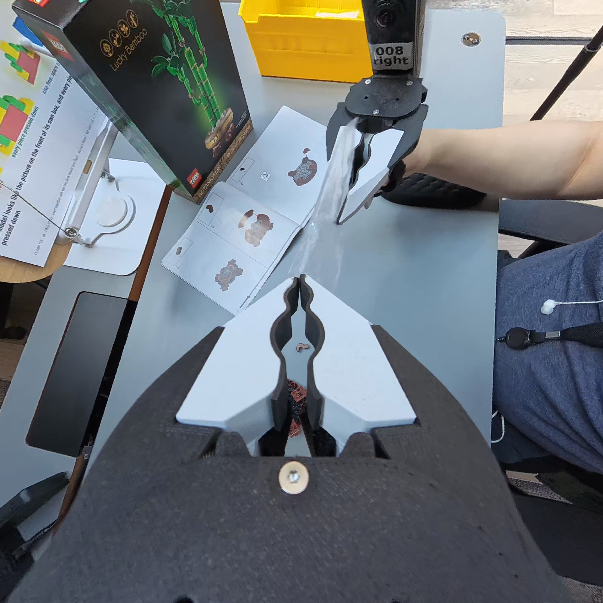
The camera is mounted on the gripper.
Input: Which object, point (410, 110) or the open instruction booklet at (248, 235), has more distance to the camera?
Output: It's the open instruction booklet at (248, 235).
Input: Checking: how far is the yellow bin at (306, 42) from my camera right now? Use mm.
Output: Approximately 441 millimetres.
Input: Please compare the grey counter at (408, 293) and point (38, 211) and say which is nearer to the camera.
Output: Point (38, 211) is closer to the camera.
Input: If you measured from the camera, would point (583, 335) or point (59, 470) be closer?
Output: It looks like point (583, 335) is nearer.
